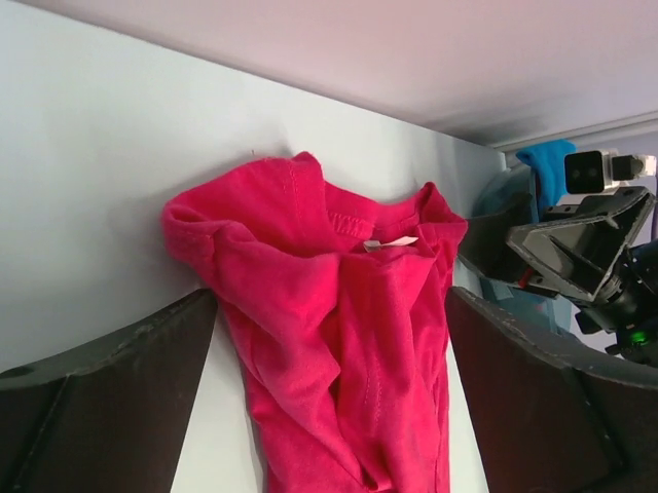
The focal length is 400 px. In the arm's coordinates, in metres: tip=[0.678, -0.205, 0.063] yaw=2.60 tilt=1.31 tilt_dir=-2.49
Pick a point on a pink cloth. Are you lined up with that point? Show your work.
Pink cloth: at (339, 331)
Going straight down, the gripper lands at: (307, 299)
Error right in the image ≈ 0.030 m
Error up in the image ≈ -0.010 m
Image right, in the arm's axes = (cos(yaw), sin(yaw)) = (cos(2.60), sin(2.60)) = (-0.857, 0.516)
Image up, in the arm's axes = (-sin(yaw), cos(yaw)) = (-0.516, -0.857)
Move = error right × image right + error up × image up = 0.030 × (-0.857, 0.516) + (-0.010) × (-0.516, -0.857) = (-0.021, 0.024) m
Target = tip + move = (0.678, -0.205) + (-0.021, 0.024) = (0.657, -0.181) m
Distance to move = √((-0.021)² + 0.024²) = 0.032 m
Lined up (within 0.02 m)? 0.032 ≥ 0.02, so no
